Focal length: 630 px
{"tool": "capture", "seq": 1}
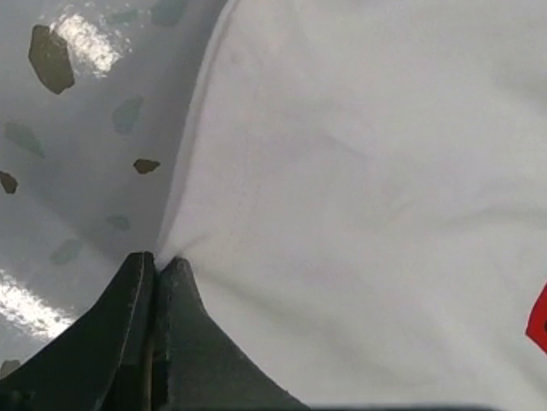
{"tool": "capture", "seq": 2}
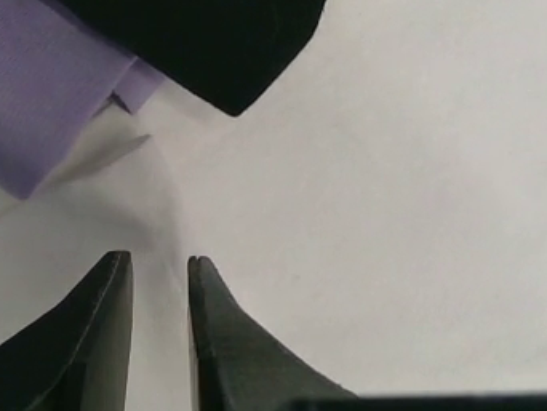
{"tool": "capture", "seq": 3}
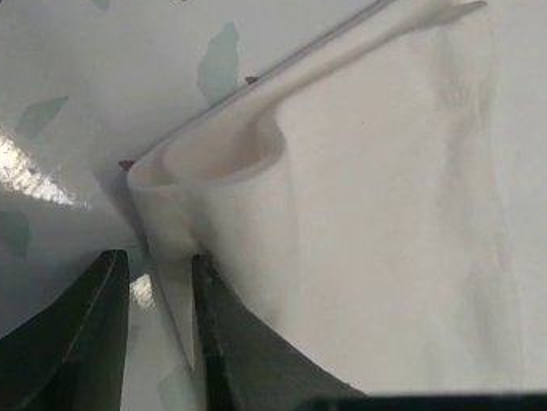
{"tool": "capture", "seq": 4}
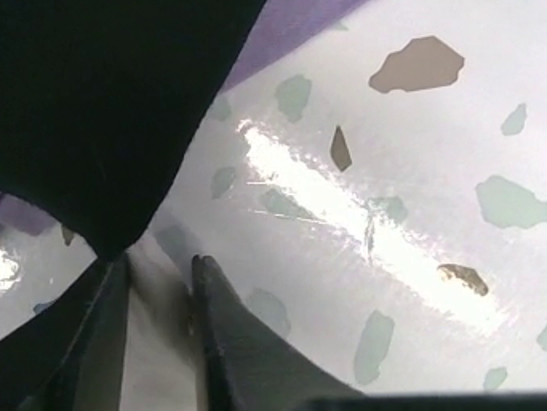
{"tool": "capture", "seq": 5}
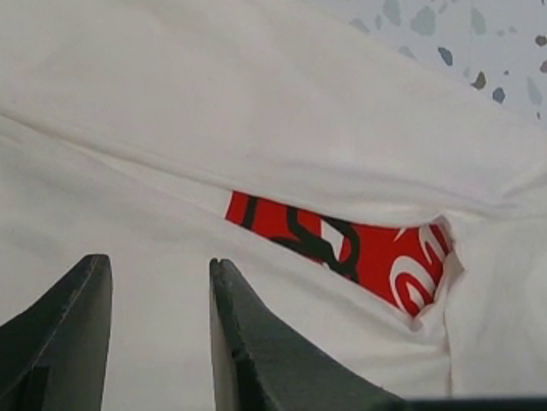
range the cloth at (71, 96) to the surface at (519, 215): 32.5 cm
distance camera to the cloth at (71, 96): 27.5 cm
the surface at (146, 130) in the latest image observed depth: 29.6 cm
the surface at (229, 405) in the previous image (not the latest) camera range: 6.8 cm
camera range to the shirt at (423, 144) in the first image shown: 24.7 cm
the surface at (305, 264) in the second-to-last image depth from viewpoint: 15.8 cm
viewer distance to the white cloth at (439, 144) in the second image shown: 22.3 cm
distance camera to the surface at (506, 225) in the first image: 27.5 cm
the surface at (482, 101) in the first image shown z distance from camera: 25.4 cm
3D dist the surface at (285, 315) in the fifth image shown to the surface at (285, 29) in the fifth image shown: 15.7 cm
